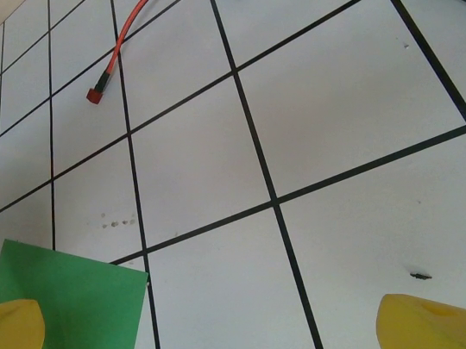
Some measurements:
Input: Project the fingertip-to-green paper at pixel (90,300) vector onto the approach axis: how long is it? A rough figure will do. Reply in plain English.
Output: I'd say 0.12 m.
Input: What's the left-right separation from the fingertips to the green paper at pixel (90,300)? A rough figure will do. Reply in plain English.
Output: Looks like 0.09 m left.
